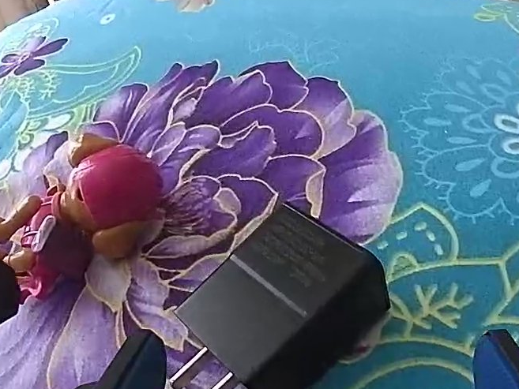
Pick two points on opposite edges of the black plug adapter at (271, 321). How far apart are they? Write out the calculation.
Real size ≈ 4.4 cm
Edges: (216, 268), (324, 373)
Apparent size = √((324 − 216)² + (373 − 268)²) = 151 px
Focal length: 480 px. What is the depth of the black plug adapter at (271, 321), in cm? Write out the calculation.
Distance from the camera = focal length × real size ÷ apparent size = 480 × 4.4 ÷ 151 = 14.0 cm
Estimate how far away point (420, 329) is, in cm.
14.7
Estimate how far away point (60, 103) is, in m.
0.26
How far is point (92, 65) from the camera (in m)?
0.29
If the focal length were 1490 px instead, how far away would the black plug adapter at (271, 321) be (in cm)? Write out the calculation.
Distance from the camera = focal length × real size ÷ apparent size = 1490 × 4.4 ÷ 151 = 43.4 cm
